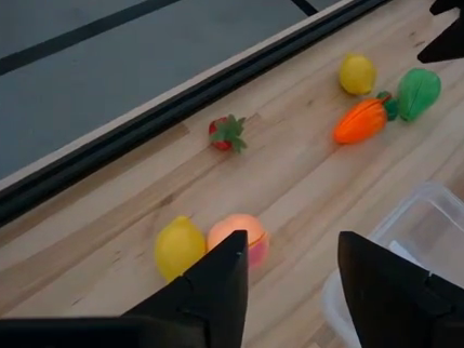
depth check: the small red strawberry located at x=227, y=132 vs the yellow lemon located at x=181, y=246, which is farther

The small red strawberry.

open gripper how much for the small red strawberry located at x=227, y=132? (Unit: cm)

Approx. 3.3 cm.

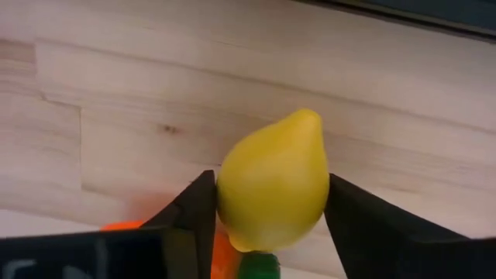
open gripper how much for the yellow lemon-shaped fruit located at x=272, y=180? (Unit: cm)

Approx. 4.2 cm.

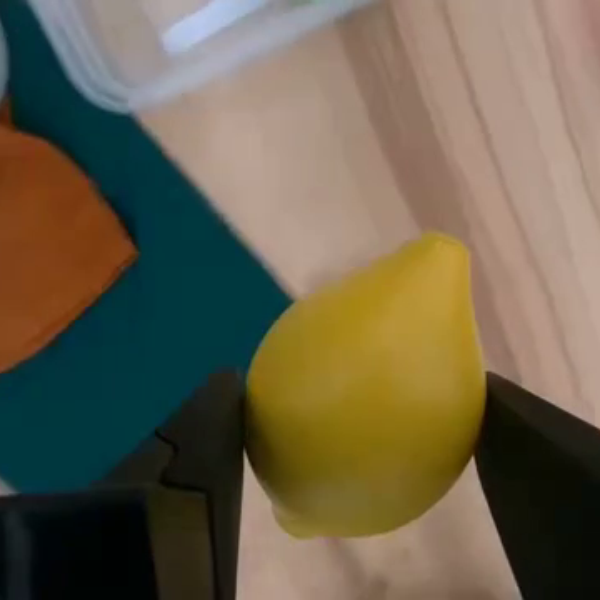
open gripper how much for the yellow lemon-shaped toy fruit located at x=364, y=384? (Unit: cm)

Approx. 4.1 cm.

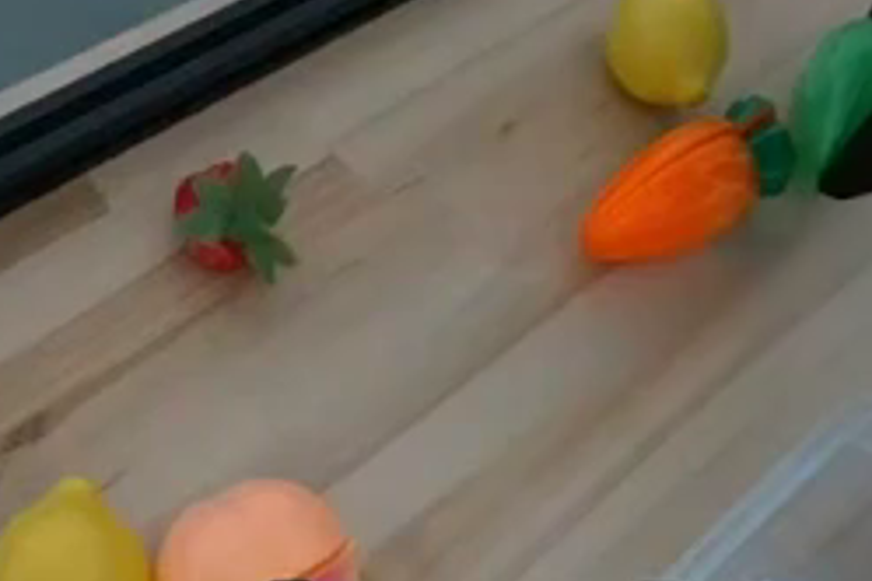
open gripper how much for the orange carrot located at x=670, y=187? (Unit: cm)

Approx. 3.9 cm.

